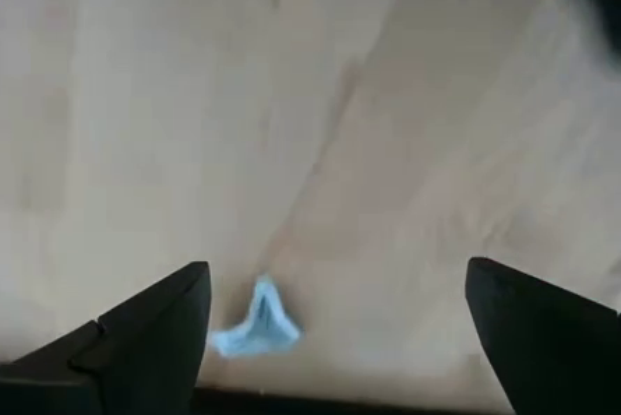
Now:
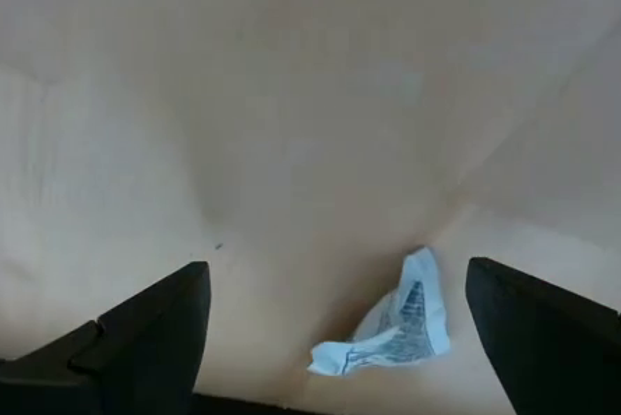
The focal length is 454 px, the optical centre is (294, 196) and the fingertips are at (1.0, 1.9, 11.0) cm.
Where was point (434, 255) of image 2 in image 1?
[272, 277]
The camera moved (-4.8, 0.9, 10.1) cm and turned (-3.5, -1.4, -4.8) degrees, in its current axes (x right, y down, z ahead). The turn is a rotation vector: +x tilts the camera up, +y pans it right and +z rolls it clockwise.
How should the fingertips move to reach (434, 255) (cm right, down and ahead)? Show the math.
In image 1: (272, 277)
Lens distortion: small
Corrected for the turn = (272, 277) rotated by (3.5, 1.4, 4.8) degrees = (278, 247)
Shift in x = 278 - 434 = -156 px
Pixels from centre = 278 - 294 = -16 px
Depth = (focal length * move right - pixels from centre * move ahead) / shift = (454 * (-4.8) - (-16) * 10.1) / (-156) = (-2179.2 - (-161.6)) / (-156) = -2017.6 / (-156) = 12.9 cm
Right of the camera = (x - centre x) * depth / focal length = (434 - 294) * 12.9 / 454 = 4.0 cm
Down from the camera = (y - centre y) * depth / focal length = (255 - 196) * 12.9 / 454 = 1.7 cm
From the fingertips = (right, down, depth) - fingertips = (4.0, 1.7, 12.9) - (1.0, 1.9, 11.0) = (3.0, -0.2, 1.9) cm
Is that point where the fingertips would close? no
